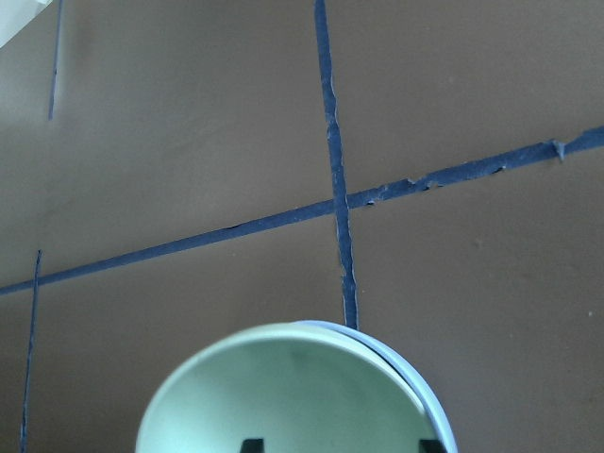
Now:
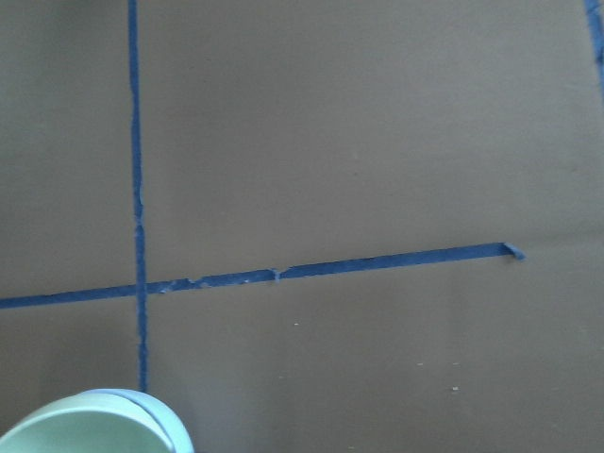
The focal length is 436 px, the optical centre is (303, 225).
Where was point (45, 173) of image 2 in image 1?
[221, 91]
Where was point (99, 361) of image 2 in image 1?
[293, 304]
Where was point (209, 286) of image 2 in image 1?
[439, 184]
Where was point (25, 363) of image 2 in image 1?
[207, 311]
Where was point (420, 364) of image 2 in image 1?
out of view
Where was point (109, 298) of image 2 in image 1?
[300, 222]
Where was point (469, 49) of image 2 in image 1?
out of view
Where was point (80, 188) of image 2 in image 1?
[259, 97]
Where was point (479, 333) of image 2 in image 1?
out of view
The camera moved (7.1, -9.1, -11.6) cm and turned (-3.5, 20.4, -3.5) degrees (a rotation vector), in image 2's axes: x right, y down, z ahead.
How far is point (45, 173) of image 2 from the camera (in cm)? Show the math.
Same point in image 1: (221, 91)
Lens distortion: small
Without the rotation = (221, 91) rotated by (3.5, -20.4, 3.5) degrees = (48, 28)
Shift in y = 28 - 173 = -145 px
Pixels from centre = 28 - 225 = -197 px
Depth = (focal length × move down - pixels from centre × move ahead) / shift = (436 × (-9.1) - (-197) × (-11.6)) / (-145) = (-3967.6 - 2285.2) / (-145) = -6252.8 / (-145) = 43.1 cm
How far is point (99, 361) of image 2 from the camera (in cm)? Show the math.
Same point in image 1: (293, 304)
Lens distortion: small
Without the rotation = (293, 304) rotated by (3.5, -20.4, 3.5) degrees = (126, 276)
Shift in y = 276 - 361 = -85 px
Pixels from centre = 276 - 225 = 51 px
Depth = (focal length × move down - pixels from centre × move ahead) / shift = (436 × (-9.1) - 51 × (-11.6)) / (-85) = (-3967.6 - (-591.6)) / (-85) = -3376 / (-85) = 39.7 cm
